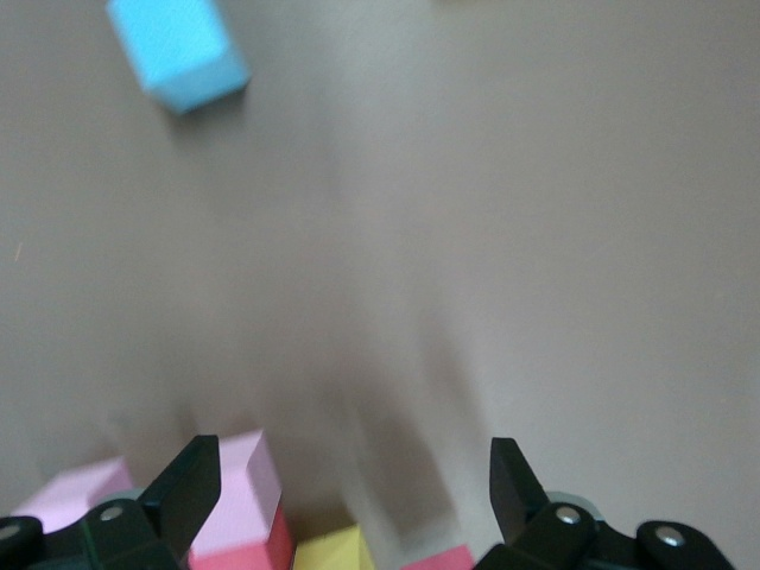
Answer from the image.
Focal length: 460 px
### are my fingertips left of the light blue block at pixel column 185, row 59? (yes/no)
no

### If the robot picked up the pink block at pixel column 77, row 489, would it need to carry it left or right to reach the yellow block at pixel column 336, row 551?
right

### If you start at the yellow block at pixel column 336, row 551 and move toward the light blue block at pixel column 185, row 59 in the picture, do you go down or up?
up

